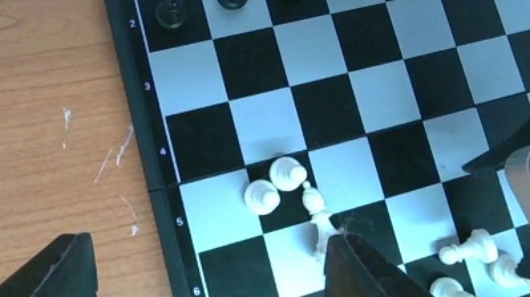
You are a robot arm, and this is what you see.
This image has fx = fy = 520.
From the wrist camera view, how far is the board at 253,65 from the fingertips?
Looks like 168 mm.
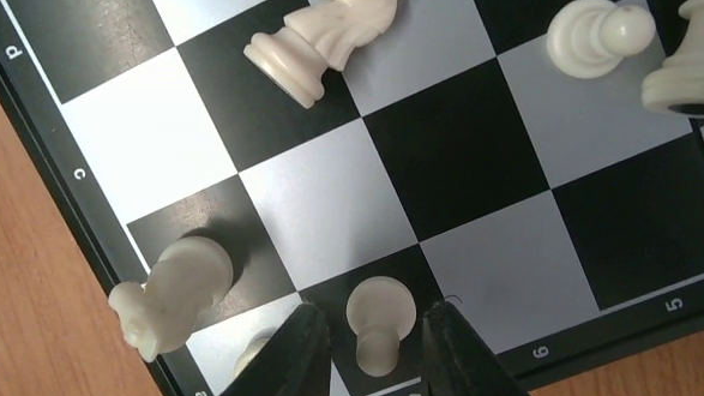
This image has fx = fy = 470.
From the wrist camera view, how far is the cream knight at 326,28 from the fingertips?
Looks like 60 mm.
